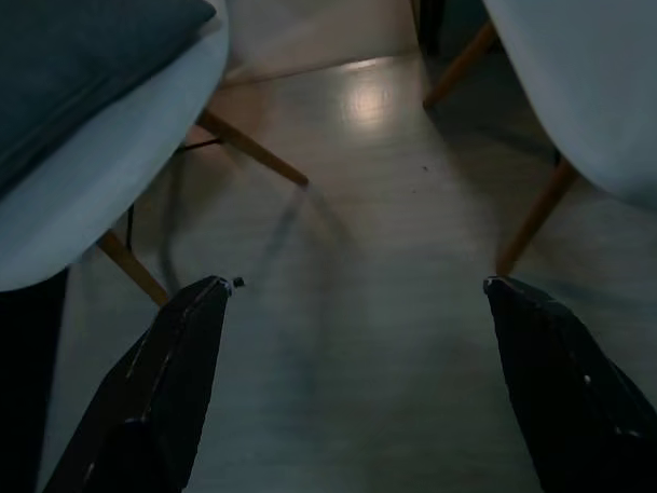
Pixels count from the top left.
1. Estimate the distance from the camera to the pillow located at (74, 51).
approximately 40.0 centimeters
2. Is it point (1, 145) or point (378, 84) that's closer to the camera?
point (1, 145)
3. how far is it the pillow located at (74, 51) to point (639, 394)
approximately 48.0 centimeters
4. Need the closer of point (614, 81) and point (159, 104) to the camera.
point (614, 81)
